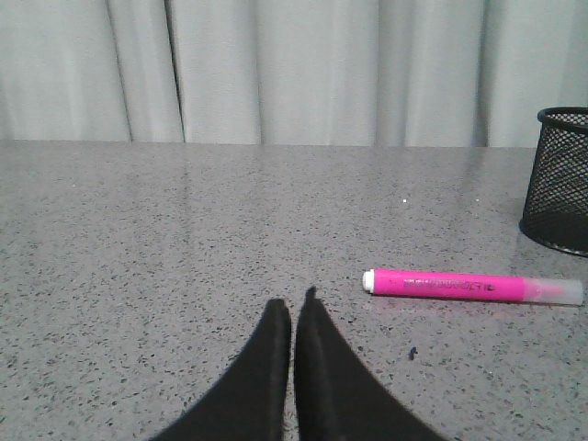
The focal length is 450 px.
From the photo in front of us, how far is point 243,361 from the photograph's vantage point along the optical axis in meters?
0.082

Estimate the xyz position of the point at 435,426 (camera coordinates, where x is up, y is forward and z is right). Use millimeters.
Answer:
(-97, 198, 61)

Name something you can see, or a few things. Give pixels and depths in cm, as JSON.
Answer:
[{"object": "bin", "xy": [558, 179], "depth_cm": 34.0}, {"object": "pen", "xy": [473, 288], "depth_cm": 28.0}]

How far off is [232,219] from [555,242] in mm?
257

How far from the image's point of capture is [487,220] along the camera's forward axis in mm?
398

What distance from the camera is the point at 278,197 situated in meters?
0.444

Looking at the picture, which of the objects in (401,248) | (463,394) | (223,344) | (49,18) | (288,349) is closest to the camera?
(288,349)

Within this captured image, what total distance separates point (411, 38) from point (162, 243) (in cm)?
41.8

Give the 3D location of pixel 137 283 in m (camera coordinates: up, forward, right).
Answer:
(-0.054, 0.301, -0.104)

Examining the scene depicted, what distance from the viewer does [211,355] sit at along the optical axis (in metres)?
0.238

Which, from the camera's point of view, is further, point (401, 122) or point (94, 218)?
point (401, 122)

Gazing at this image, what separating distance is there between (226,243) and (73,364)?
14.4 cm

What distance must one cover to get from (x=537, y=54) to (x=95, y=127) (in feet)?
1.898

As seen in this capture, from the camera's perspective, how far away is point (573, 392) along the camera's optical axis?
0.216m

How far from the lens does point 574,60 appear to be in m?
0.569

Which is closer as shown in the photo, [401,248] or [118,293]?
[118,293]

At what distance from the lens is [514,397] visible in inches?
8.41

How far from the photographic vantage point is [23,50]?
1.883 ft
